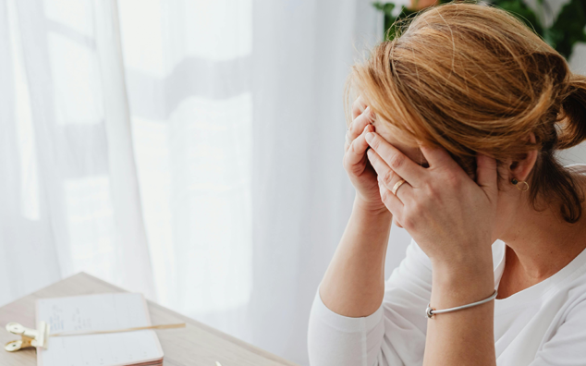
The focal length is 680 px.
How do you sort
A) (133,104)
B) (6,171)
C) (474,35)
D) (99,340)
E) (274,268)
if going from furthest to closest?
(274,268) → (133,104) → (6,171) → (99,340) → (474,35)

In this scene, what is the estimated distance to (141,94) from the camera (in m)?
1.87

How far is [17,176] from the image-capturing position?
1.56 meters

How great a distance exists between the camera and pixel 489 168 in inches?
36.0

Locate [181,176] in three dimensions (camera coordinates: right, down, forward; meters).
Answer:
(-0.33, -0.02, 2.01)

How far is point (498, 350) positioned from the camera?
110 centimetres

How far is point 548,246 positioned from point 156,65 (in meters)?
1.21

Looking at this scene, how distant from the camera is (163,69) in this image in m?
1.87

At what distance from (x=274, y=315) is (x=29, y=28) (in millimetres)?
1263

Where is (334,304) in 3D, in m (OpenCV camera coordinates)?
(0.07, 0.20, 1.11)

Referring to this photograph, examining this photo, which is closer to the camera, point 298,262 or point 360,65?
point 360,65

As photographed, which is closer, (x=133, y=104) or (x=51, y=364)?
(x=51, y=364)

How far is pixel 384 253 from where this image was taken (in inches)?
44.4

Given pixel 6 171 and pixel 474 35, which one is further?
pixel 6 171

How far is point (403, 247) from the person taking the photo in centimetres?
272

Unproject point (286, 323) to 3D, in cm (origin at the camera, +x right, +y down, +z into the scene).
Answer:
(-2, 50, 239)

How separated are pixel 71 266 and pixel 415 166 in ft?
3.74

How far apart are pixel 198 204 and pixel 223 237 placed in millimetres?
151

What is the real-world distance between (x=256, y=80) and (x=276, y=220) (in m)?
0.48

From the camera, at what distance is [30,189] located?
160 cm

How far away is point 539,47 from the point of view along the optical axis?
0.90 meters

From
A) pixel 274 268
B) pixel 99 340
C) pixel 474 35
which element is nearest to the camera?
pixel 474 35

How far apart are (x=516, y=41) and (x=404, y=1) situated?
1949mm
